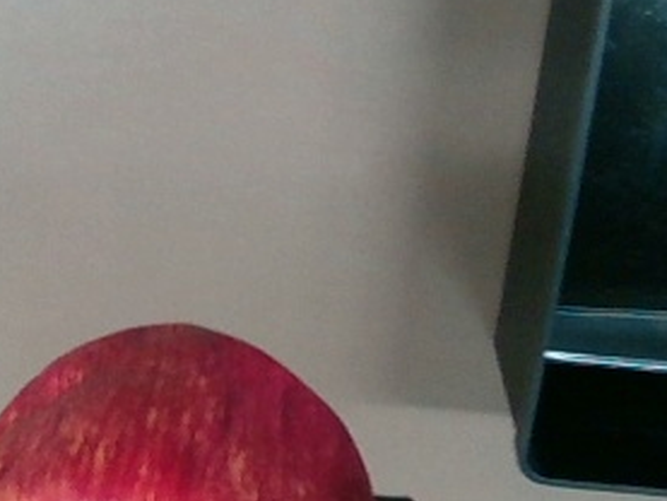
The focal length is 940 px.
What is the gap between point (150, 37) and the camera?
0.437 metres

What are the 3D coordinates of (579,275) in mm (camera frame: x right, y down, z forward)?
(121, 12, 486)

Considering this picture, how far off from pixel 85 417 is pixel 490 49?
35.1 centimetres

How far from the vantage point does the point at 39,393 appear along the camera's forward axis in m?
0.145

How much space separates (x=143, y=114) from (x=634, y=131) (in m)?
0.236

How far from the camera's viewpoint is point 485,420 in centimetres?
51.3

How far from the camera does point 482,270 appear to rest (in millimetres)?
484

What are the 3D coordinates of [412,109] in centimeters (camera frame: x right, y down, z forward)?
(3.7, -6.8, 45.5)

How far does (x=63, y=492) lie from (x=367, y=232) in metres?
0.359

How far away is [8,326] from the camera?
1.594 feet

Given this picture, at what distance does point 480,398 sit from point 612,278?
0.302 ft

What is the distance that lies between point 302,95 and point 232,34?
0.145 feet

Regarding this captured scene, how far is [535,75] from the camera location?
0.452 metres

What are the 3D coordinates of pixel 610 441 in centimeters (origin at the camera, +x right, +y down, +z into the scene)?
(11.9, 8.3, 42.5)

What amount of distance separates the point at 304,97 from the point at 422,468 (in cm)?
21.4

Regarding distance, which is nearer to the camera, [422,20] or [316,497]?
[316,497]

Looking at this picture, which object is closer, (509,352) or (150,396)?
(150,396)

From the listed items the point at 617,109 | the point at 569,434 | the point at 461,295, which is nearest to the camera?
the point at 569,434

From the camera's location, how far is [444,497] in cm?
52.8

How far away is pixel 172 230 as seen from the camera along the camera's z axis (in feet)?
1.545

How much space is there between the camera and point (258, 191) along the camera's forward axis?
18.33 inches

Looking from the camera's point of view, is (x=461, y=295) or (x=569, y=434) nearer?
(x=569, y=434)

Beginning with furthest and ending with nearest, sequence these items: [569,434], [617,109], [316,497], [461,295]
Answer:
1. [461,295]
2. [617,109]
3. [569,434]
4. [316,497]
